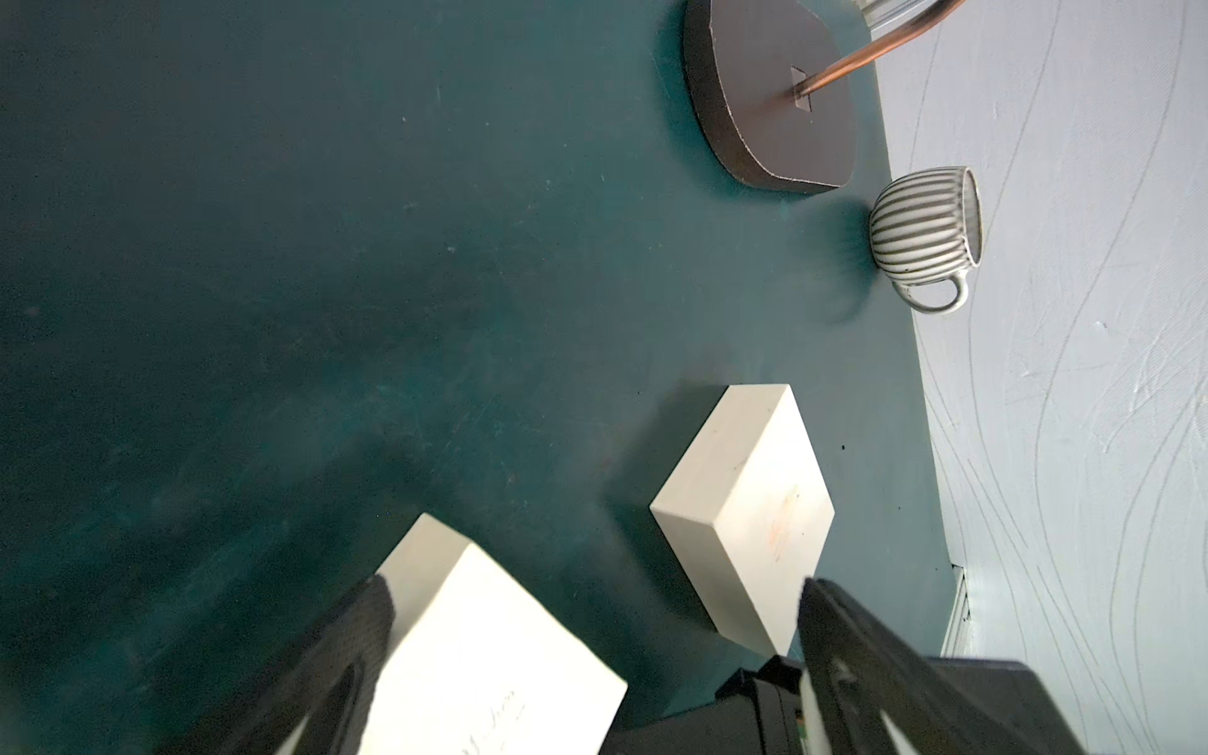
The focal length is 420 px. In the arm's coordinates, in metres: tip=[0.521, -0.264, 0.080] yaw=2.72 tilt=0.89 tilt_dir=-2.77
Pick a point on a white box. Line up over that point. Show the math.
White box: pixel (483, 653)
Going straight down, the gripper lands at: (476, 546)
Gap right in the image ≈ -0.014 m
Gap up in the image ≈ -0.015 m
Image right, in the arm's axes = (cos(yaw), sin(yaw)) = (cos(2.72), sin(2.72)) = (-0.912, 0.409)
Image up, in the arm's axes = (-sin(yaw), cos(yaw)) = (-0.409, -0.912)
Move = gap right * image right + gap up * image up = -0.014 * (-0.912, 0.409) + (-0.015) * (-0.409, -0.912) = (0.019, 0.008) m
Target = tip + move = (0.521, -0.264) + (0.019, 0.008) = (0.540, -0.256) m
Length of the move = sqrt(0.019^2 + 0.008^2) = 0.021 m
Lined up before moving (within 0.02 m)? 0.021 >= 0.02, so no
